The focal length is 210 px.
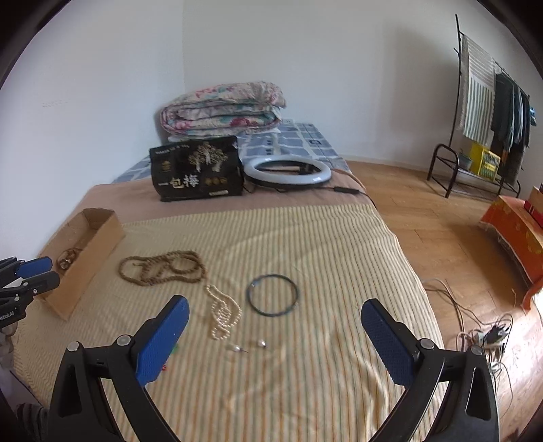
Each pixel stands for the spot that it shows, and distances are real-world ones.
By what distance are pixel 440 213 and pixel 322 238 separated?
1.247m

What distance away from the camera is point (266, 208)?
460 mm

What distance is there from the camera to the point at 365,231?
38.0cm

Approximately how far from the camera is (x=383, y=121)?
1.401m

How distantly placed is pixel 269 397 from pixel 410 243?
955 millimetres

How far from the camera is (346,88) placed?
1265 mm

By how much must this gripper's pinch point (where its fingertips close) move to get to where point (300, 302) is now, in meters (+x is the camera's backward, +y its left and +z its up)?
(-0.145, -0.037, -0.054)

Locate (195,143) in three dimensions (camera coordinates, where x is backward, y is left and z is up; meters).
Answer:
(-0.429, 0.179, 0.216)

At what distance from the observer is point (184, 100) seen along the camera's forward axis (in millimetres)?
934

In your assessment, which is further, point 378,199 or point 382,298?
point 378,199

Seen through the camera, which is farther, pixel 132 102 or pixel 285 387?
pixel 132 102

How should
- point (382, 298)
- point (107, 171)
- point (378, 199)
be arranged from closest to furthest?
1. point (382, 298)
2. point (107, 171)
3. point (378, 199)

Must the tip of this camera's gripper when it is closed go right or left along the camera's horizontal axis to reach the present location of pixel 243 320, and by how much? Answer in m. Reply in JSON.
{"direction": "left", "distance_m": 0.039}

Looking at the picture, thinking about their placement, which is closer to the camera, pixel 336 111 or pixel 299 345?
pixel 299 345

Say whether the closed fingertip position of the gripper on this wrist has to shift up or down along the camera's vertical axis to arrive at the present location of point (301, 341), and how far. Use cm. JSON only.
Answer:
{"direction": "down", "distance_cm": 9.1}

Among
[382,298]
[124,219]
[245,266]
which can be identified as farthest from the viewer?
[124,219]

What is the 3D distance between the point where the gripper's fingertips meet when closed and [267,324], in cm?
14.4

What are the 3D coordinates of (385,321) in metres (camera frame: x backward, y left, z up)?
(-0.075, -0.048, -0.037)

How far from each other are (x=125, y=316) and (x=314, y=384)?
277 mm

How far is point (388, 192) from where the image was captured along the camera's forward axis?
1242 millimetres

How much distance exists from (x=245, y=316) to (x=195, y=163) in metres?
0.374

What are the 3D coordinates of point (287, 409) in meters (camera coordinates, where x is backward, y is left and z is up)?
(-0.166, -0.015, -0.184)

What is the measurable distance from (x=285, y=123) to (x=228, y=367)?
159.6 centimetres

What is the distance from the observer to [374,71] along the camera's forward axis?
3.699ft

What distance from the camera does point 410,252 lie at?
31.66 inches

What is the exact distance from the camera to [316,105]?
1385 mm

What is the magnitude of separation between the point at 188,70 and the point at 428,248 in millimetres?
2003
